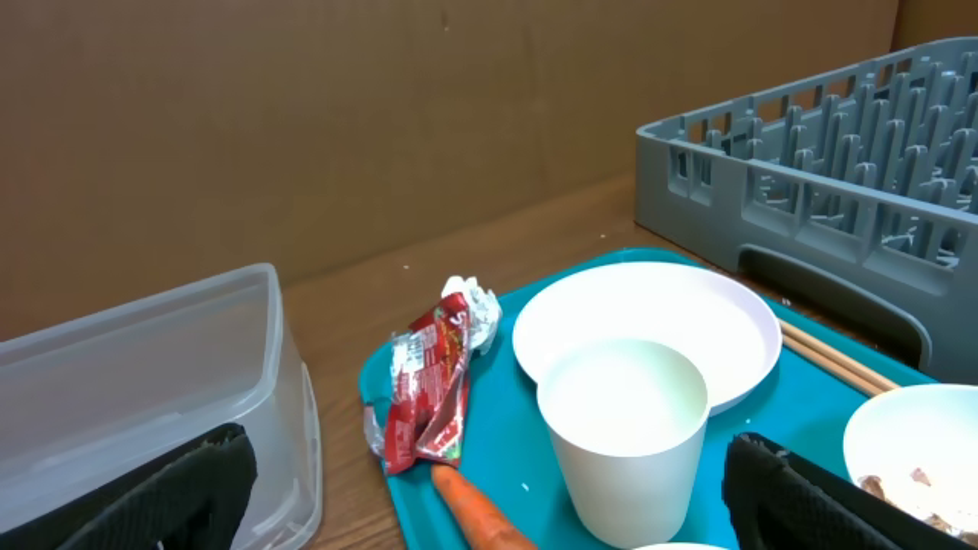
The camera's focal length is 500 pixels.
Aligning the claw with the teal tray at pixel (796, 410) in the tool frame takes 189 millimetres right and 135 millimetres down.
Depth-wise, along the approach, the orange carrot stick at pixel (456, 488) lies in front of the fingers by 130 millimetres.
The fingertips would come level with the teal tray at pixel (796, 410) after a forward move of 165 millimetres.
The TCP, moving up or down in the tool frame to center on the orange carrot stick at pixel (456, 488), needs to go 161 millimetres down.
